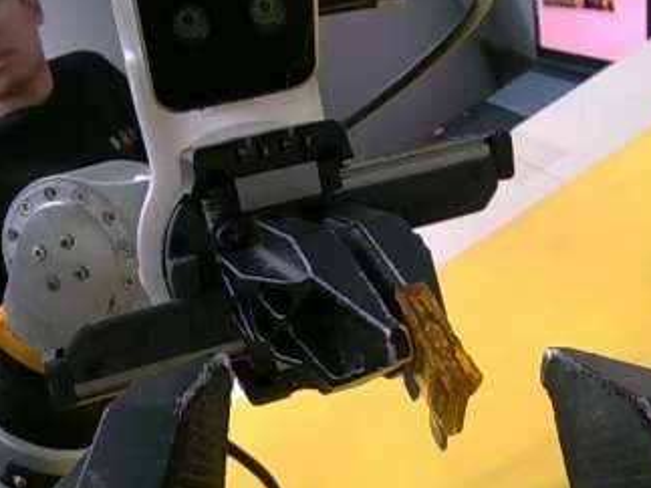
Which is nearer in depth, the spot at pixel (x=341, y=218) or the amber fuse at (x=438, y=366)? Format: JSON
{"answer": "amber fuse at (x=438, y=366)"}
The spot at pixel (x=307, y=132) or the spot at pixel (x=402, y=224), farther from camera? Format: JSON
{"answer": "spot at pixel (x=307, y=132)"}
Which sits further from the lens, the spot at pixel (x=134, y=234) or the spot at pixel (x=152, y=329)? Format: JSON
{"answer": "spot at pixel (x=134, y=234)"}
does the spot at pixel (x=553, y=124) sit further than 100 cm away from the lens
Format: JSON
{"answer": false}
